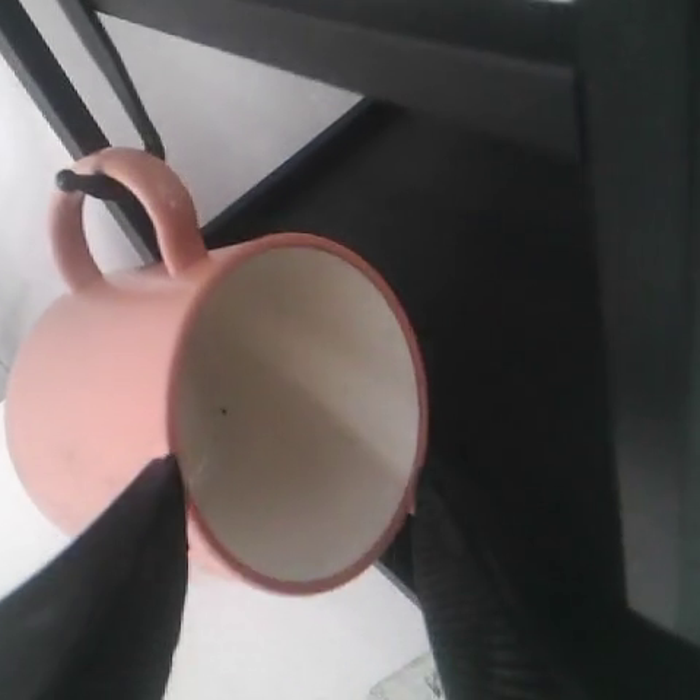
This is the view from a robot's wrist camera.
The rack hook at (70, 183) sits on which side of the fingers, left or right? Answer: left
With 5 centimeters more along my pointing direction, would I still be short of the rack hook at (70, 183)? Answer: yes
